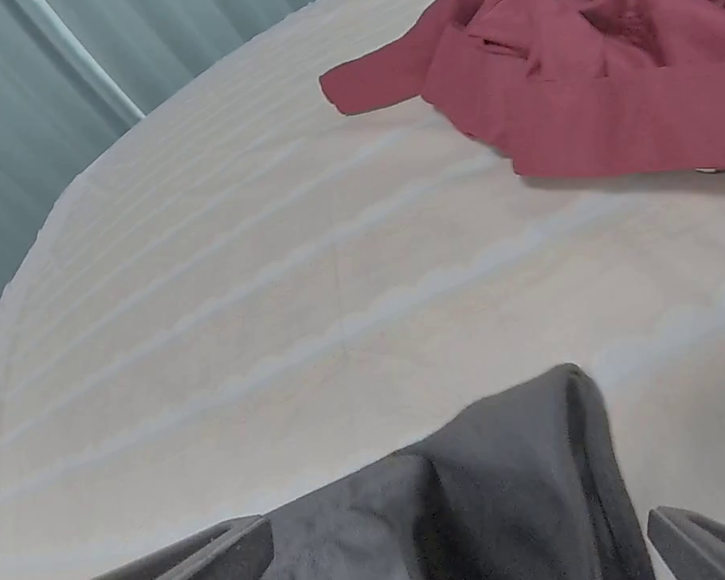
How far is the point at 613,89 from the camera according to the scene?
0.144 meters

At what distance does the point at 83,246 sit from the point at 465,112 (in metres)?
0.664

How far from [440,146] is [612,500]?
23.3cm

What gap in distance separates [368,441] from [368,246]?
11.6cm

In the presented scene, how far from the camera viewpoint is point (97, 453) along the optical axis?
0.287m

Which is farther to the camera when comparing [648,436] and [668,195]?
[668,195]

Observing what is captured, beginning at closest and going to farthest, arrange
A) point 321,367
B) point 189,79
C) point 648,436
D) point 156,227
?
point 648,436 < point 321,367 < point 156,227 < point 189,79

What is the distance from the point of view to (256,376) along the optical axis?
23.3 centimetres

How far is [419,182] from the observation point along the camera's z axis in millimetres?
255

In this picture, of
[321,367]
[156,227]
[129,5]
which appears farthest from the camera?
[129,5]

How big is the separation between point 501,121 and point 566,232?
7.6cm

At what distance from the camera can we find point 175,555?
0.224 feet

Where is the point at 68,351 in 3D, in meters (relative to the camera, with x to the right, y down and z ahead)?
(-0.336, 0.064, 0.426)

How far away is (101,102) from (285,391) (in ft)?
5.237

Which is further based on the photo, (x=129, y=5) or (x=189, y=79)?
(x=189, y=79)

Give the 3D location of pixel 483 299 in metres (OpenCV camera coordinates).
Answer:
(0.055, 0.004, 0.181)

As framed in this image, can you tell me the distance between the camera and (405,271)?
0.217 meters

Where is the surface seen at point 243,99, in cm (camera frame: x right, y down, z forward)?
(-18.8, -28.7, 60.6)

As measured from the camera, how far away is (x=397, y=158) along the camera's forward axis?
0.932ft

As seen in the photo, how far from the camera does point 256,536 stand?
8.3cm

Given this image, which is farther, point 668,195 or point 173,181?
point 173,181

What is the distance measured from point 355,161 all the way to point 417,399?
0.667 ft

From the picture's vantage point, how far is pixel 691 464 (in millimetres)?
101
